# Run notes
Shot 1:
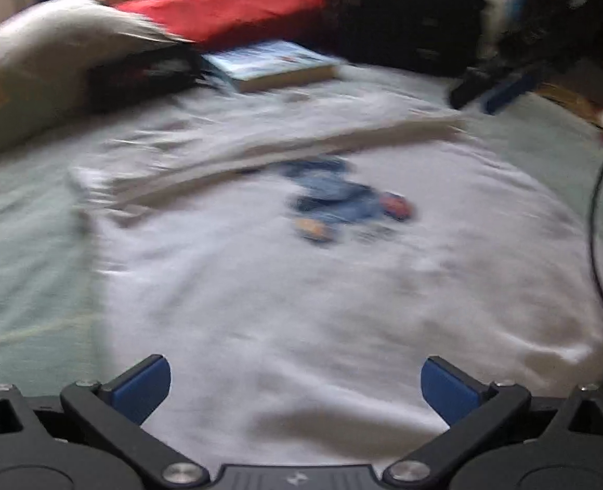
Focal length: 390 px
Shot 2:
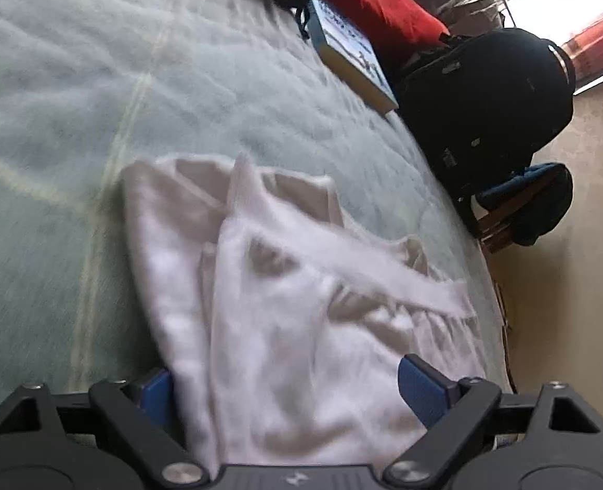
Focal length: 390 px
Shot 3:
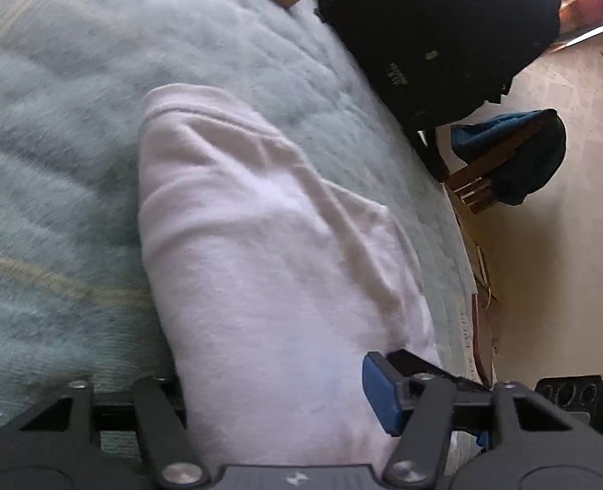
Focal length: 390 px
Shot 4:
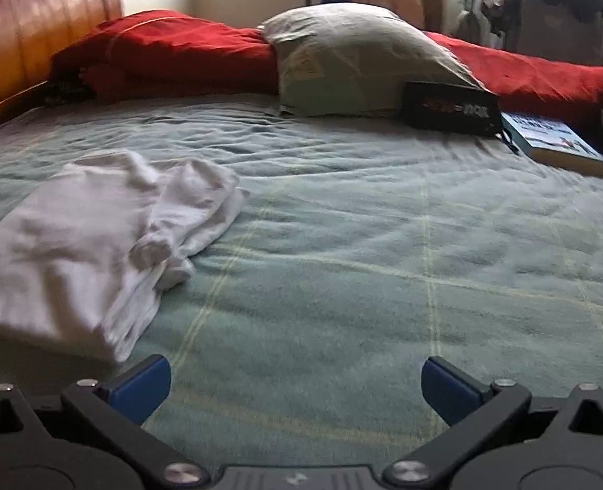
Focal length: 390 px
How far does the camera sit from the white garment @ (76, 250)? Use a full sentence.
The distance between the camera and the white garment @ (76, 250) comes out to 27.2 cm.
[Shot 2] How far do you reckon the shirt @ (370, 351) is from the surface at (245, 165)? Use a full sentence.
The distance from the shirt @ (370, 351) to the surface at (245, 165) is 13.6 cm.
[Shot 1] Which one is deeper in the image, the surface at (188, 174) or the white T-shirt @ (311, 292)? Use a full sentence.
Between the white T-shirt @ (311, 292) and the surface at (188, 174), the one lying at greater depth is the surface at (188, 174).
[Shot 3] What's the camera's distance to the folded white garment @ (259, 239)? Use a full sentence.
Relative to the camera, the folded white garment @ (259, 239) sits at a depth of 15.1 cm.
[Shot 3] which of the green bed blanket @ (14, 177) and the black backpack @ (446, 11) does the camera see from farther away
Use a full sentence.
Between the black backpack @ (446, 11) and the green bed blanket @ (14, 177), the one that lies farther from the camera is the black backpack.
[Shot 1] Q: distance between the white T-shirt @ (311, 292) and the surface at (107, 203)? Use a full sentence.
The real-world distance between the white T-shirt @ (311, 292) and the surface at (107, 203) is approximately 19.9 cm.
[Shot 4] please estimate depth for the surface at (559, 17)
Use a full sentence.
The camera sees the surface at (559, 17) at a depth of 137.7 cm.
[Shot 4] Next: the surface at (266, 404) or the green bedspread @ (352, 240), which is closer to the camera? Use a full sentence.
Weighing the surface at (266, 404) against the green bedspread @ (352, 240) for camera distance, the nearer is the surface at (266, 404).
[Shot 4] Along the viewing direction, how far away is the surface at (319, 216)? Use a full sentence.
The picture puts the surface at (319, 216) at a depth of 37.5 cm.
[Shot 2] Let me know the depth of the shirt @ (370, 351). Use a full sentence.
The estimated depth of the shirt @ (370, 351) from the camera is 23.6 cm.
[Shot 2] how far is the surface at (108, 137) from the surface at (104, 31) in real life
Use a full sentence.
A straight line from the surface at (104, 31) to the surface at (108, 137) would be 8.9 cm long.
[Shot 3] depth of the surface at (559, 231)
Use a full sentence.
Judging by eye, the surface at (559, 231) is 136.1 cm from the camera.
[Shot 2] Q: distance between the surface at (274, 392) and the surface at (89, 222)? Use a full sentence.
The surface at (89, 222) lies at a distance from the surface at (274, 392) of about 10.2 cm.
